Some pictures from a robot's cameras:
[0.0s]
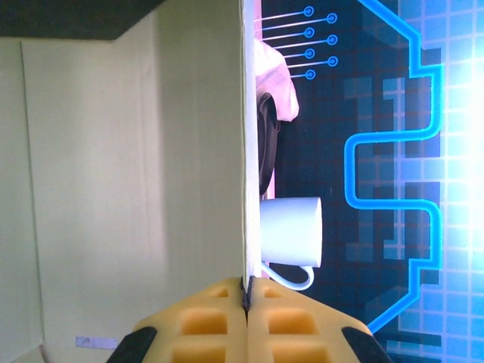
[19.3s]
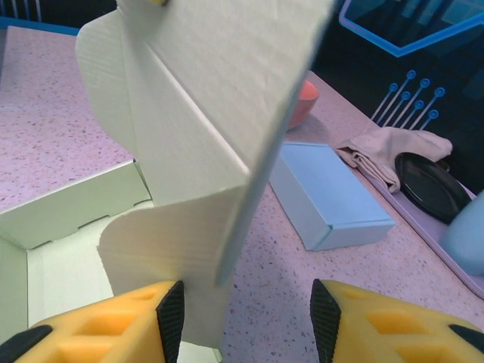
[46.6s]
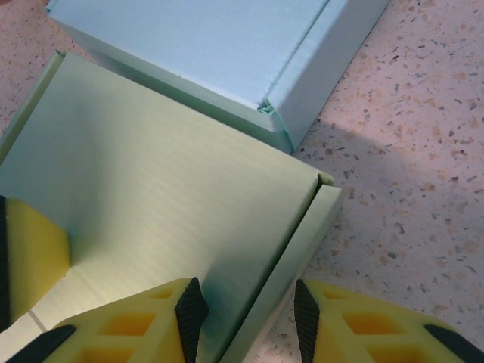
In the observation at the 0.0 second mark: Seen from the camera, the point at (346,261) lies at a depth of 536 mm.
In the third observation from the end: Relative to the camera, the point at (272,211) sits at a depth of 345 mm.
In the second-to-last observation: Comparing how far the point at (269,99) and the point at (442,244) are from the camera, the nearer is the point at (269,99).
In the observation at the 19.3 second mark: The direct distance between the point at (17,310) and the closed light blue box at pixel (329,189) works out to 308 mm.
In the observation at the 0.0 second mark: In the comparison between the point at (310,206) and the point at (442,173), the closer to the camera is the point at (310,206).
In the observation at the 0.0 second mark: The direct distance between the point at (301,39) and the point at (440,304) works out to 518 mm.
